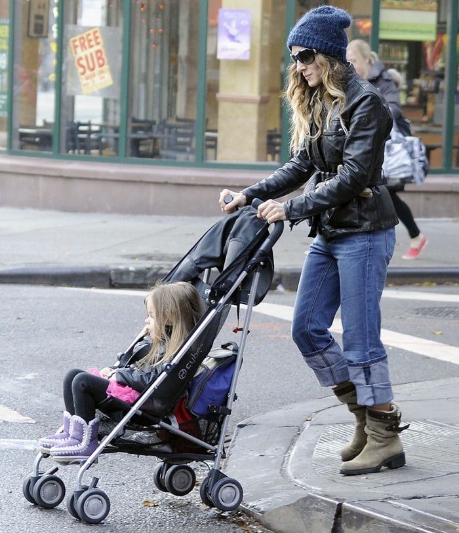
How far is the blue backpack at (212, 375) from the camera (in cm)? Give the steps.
Edge pixels: (222, 344), (200, 418)
True span ≈ 32.0 cm
Apparent span = √((222 - 200)² + (418 - 344)²) = 77 px
Focal length ≈ 2060 px
Depth = focal length × true span / apparent span = 2060 × 32.0 / 77 = 856.1 cm
